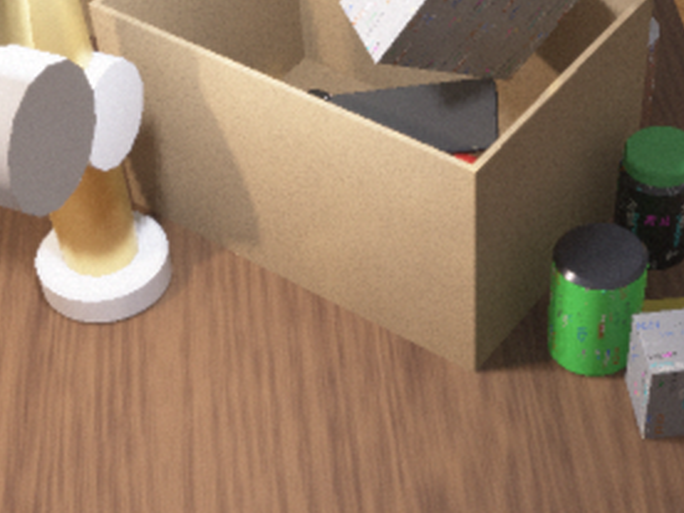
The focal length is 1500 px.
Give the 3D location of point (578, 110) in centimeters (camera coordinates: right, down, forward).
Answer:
(18.7, -11.5, 119.4)

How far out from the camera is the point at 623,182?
1.26 metres

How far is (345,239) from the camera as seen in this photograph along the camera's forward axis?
4.049ft

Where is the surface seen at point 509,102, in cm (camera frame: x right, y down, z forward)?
(15.4, -14.1, 139.8)

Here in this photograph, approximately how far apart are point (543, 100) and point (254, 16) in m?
0.40

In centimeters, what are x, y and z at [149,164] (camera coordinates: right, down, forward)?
(-17.1, -8.1, 135.4)

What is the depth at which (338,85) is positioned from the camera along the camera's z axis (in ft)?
4.96

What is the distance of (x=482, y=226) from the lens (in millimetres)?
1131

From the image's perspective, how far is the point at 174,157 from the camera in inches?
51.98

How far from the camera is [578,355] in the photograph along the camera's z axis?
1.21m

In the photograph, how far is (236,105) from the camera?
3.985 feet

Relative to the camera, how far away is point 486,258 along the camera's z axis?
116.3 centimetres

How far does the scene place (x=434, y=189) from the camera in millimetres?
1122
